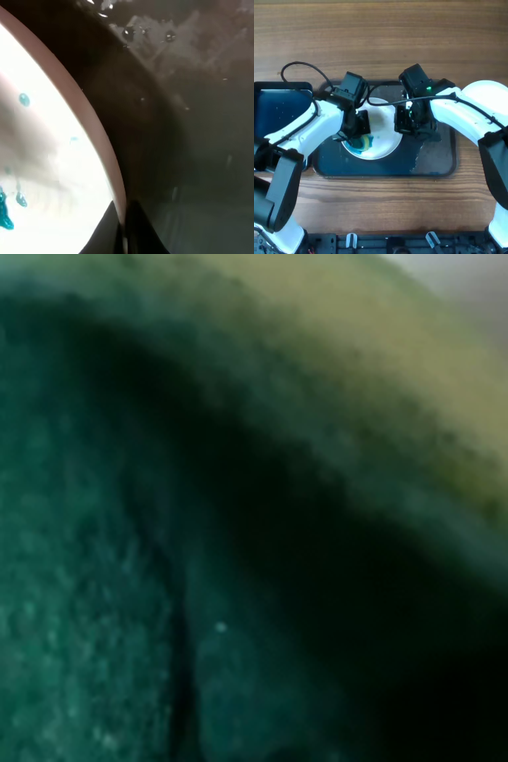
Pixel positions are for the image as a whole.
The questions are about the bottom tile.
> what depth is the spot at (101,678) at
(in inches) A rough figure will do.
I'd say 3 in.
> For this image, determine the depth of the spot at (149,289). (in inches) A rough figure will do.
It's about 3 in away.
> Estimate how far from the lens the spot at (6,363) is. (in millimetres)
The spot at (6,363) sits about 70 mm away.
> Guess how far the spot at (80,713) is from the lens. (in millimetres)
Roughly 73 mm from the viewpoint.
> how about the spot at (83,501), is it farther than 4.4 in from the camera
No.
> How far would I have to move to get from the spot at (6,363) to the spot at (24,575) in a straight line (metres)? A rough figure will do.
Straight line: 0.02 m.
